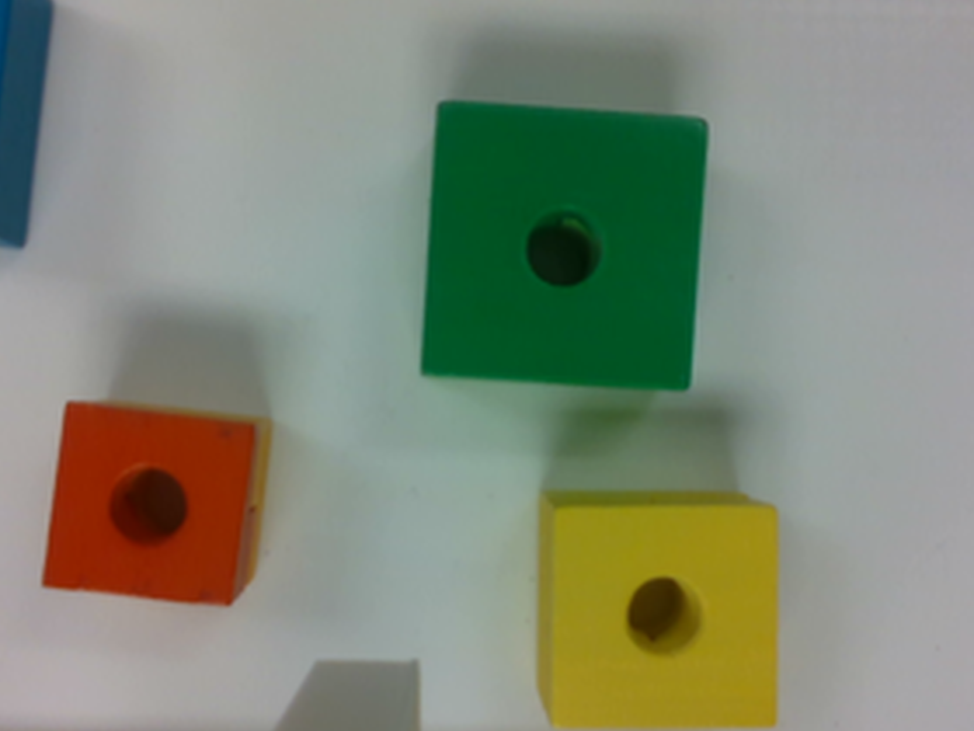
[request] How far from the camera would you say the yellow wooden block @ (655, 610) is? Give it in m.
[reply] 0.253 m
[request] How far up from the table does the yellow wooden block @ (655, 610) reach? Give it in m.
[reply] 0.030 m
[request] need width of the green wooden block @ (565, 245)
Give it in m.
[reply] 0.057 m
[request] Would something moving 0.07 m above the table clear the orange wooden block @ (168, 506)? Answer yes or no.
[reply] yes
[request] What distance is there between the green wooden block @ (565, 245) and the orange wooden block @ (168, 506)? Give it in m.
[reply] 0.110 m
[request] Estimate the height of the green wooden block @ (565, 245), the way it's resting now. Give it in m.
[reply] 0.031 m
